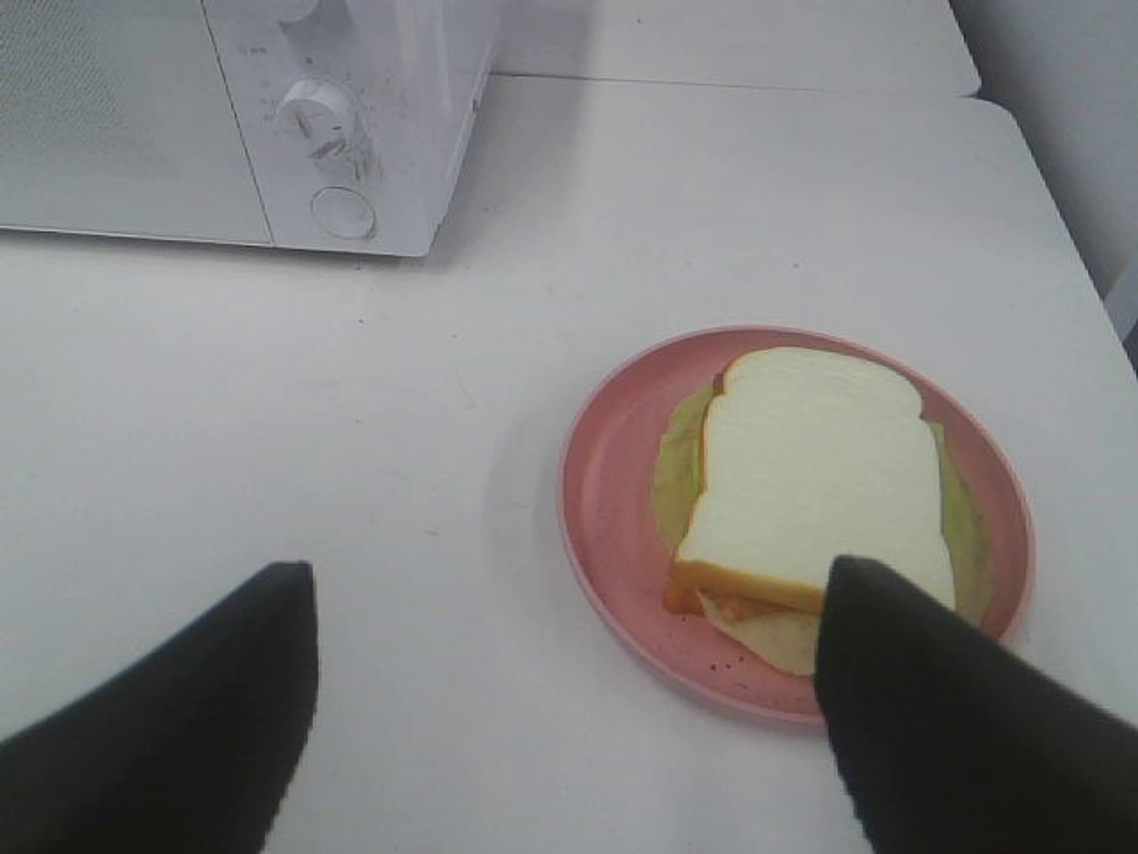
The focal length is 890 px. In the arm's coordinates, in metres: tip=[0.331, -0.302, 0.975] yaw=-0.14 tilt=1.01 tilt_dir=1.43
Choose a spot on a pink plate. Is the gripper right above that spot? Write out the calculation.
Pink plate: at (605, 499)
Going straight down, the gripper lands: below the image
Offset right in the image: about 0.027 m
Offset up in the image: about 0.169 m
Image right, in the arm's axes = (cos(yaw), sin(yaw)) = (cos(-0.14), sin(-0.14)) = (0.990, -0.140)
Image up, in the arm's axes = (-sin(yaw), cos(yaw)) = (0.140, 0.990)
Move = offset right * image right + offset up * image up = 0.027 * (0.990, -0.140) + 0.169 * (0.140, 0.990) = (0.050, 0.164) m
Target = tip + move = (0.331, -0.302) + (0.050, 0.164) = (0.381, -0.138) m
Length of the move = sqrt(0.050^2 + 0.164^2) = 0.171 m
Lined up (within 0.02 m)? 0.171 >= 0.02, so no
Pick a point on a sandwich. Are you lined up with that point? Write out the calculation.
Sandwich: at (815, 477)
Going straight down, the gripper lands: below the image
Offset right in the image: about 0.113 m
Offset up in the image: about 0.152 m
Image right, in the arm's axes = (cos(yaw), sin(yaw)) = (cos(-0.14), sin(-0.14)) = (0.990, -0.140)
Image up, in the arm's axes = (-sin(yaw), cos(yaw)) = (0.140, 0.990)
Move = offset right * image right + offset up * image up = 0.113 * (0.990, -0.140) + 0.152 * (0.140, 0.990) = (0.133, 0.135) m
Target = tip + move = (0.331, -0.302) + (0.133, 0.135) = (0.464, -0.167) m
Length of the move = sqrt(0.133^2 + 0.135^2) = 0.190 m
Lined up (within 0.02 m)? 0.190 >= 0.02, so no
